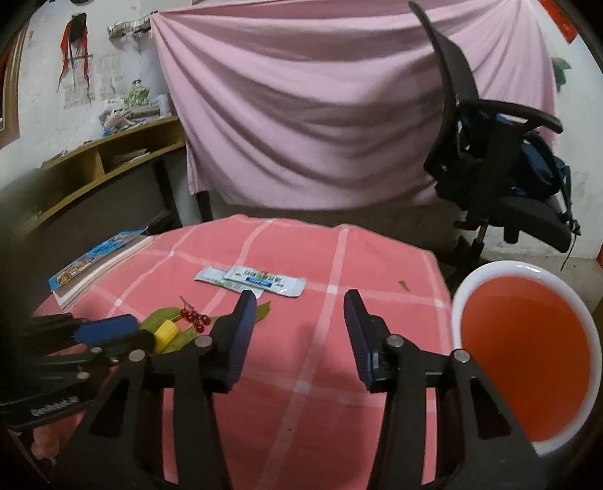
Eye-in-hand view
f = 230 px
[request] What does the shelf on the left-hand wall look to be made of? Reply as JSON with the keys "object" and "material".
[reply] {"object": "shelf", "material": "wood"}
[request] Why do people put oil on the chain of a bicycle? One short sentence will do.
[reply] Oil reduces friction and helps keep the chain from wearing out or rusting.
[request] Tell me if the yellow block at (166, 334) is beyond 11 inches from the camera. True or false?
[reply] false
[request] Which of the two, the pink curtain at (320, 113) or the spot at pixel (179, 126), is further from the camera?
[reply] the spot at pixel (179, 126)
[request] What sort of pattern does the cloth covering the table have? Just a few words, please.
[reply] Pale crossing lines, like a check
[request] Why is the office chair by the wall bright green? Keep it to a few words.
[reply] It isn't green; it's black.
